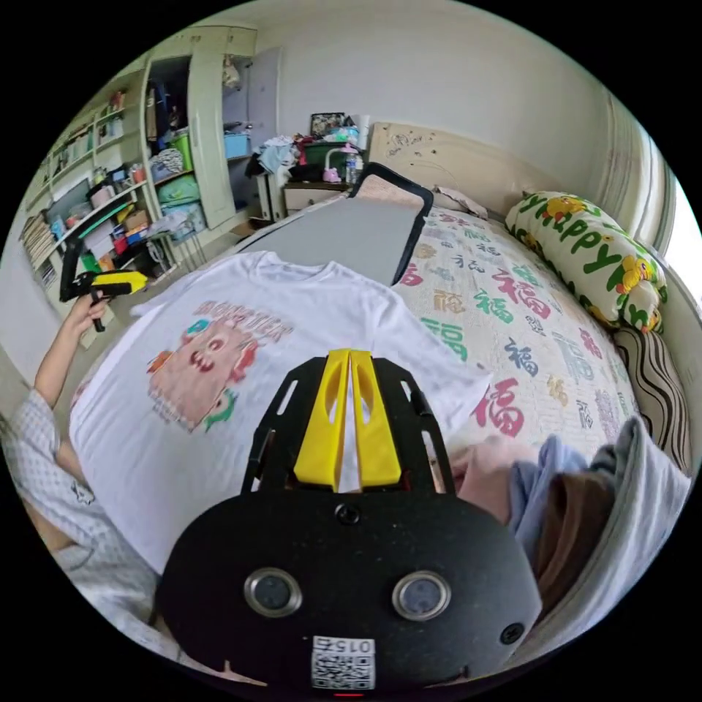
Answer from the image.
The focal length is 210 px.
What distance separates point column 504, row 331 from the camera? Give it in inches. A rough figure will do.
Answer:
15 in.
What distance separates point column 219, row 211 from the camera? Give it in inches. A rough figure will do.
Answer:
66 in.
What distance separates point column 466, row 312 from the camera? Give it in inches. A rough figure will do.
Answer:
16 in.
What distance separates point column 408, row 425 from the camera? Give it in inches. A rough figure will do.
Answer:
3 in.
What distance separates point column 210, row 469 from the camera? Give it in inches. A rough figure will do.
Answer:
8 in.
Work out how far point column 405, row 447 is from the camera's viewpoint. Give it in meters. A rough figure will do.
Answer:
0.07 m.
